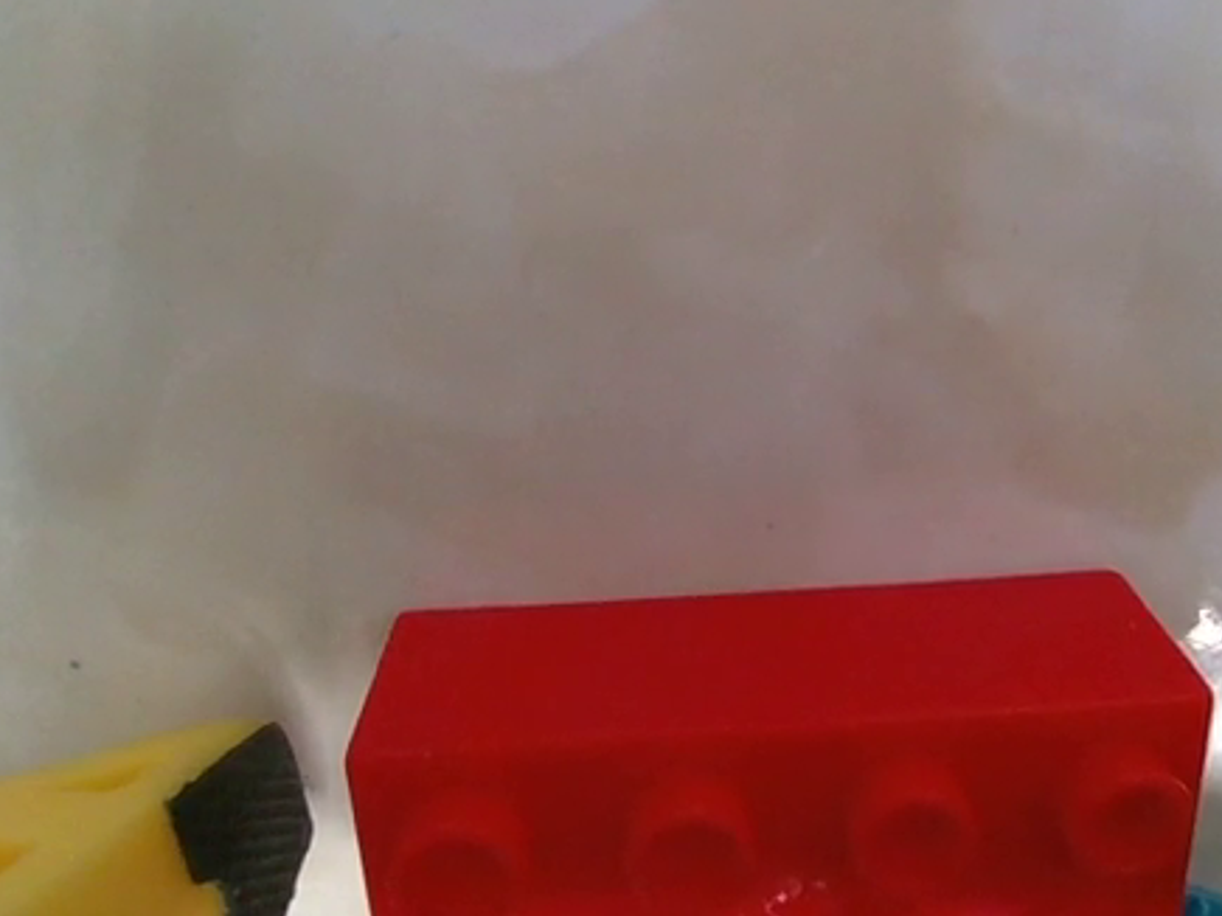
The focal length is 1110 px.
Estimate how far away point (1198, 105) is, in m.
0.087
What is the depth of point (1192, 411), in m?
0.096
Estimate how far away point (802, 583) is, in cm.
9.7
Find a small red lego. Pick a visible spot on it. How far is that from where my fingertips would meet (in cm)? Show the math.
Where the fingertips would meet: at (771, 783), depth ≈ 9.4 cm
Small red lego: at (877, 813), depth ≈ 7.8 cm
Ahead = object depth - fingertip depth = 7.8 - 9.4 = -1.6 cm
Right of the fingertips ≈ 0.7 cm
Down from the fingertips ≈ -0.4 cm
Total distance = √(ahead² + right² + down²) = √((-1.6)² + 0.7² + (-0.4)²) = 1.8 cm
